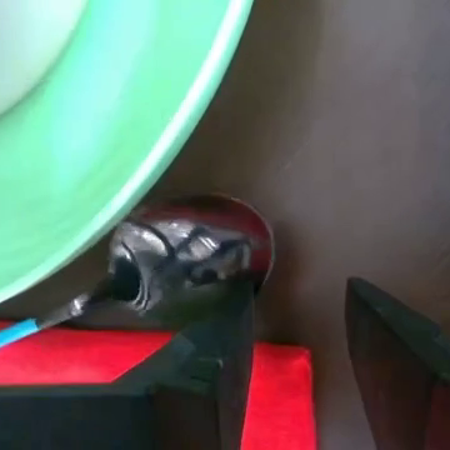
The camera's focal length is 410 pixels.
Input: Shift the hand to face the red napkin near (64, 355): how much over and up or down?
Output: Left: 3.1 inches; down: 1.4 inches.
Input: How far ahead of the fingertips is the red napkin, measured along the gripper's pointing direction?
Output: ~0.8 inches.
